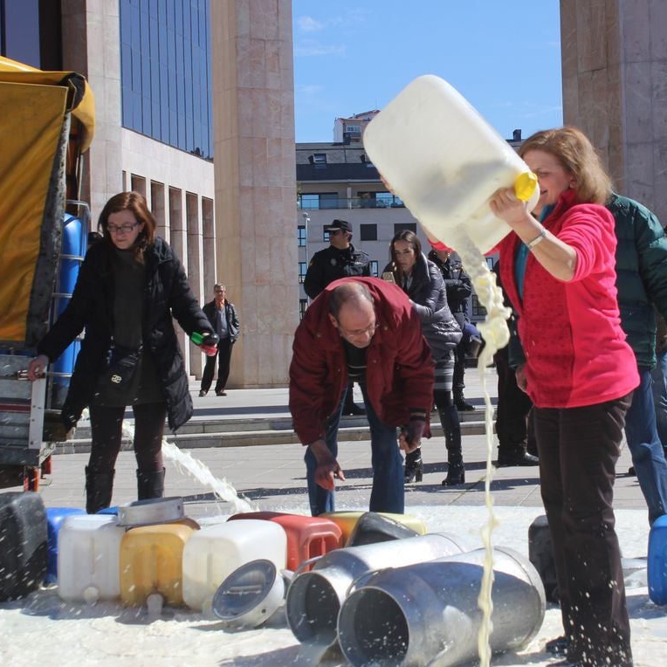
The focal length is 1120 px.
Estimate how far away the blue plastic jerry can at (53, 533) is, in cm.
530.9
